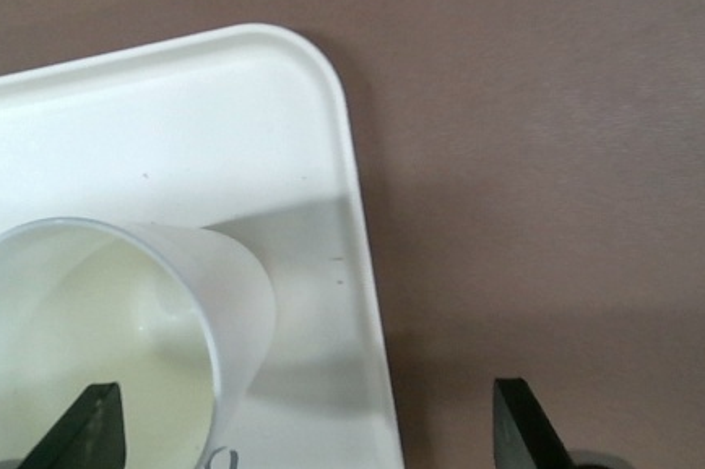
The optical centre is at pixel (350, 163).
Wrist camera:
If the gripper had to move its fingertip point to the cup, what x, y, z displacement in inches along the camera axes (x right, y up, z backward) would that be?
[-3.2, 0.5, -1.6]
